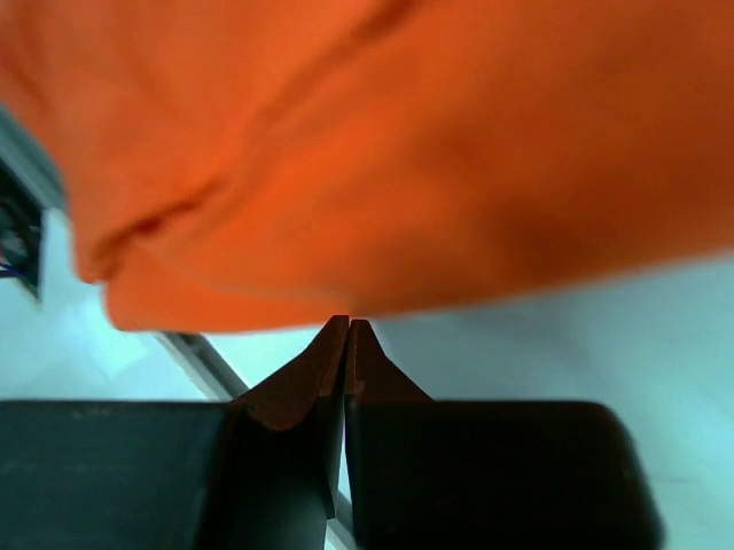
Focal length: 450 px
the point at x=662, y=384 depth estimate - 12.1 centimetres.
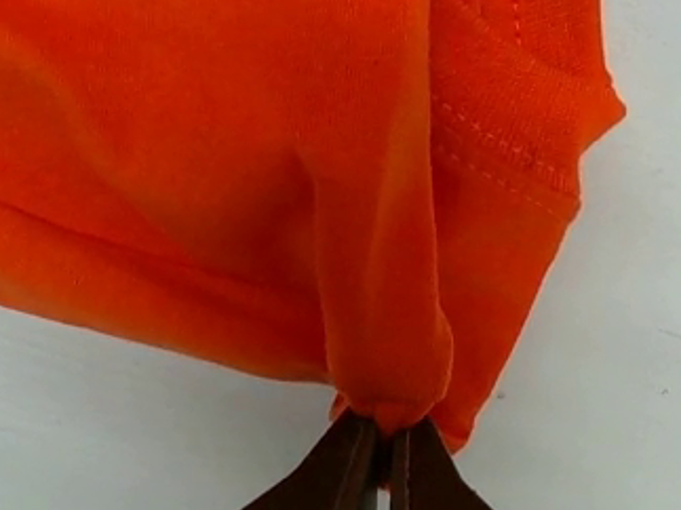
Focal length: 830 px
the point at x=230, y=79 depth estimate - 15.0 centimetres.
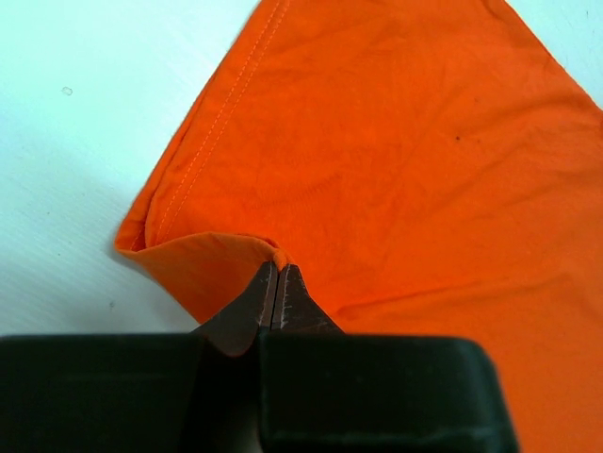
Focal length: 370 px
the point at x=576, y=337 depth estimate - 37.2 centimetres.
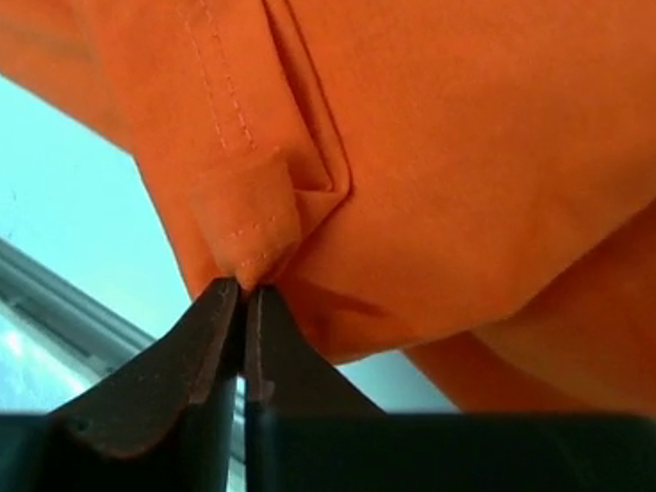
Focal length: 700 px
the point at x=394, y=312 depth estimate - 16.7 centimetres.
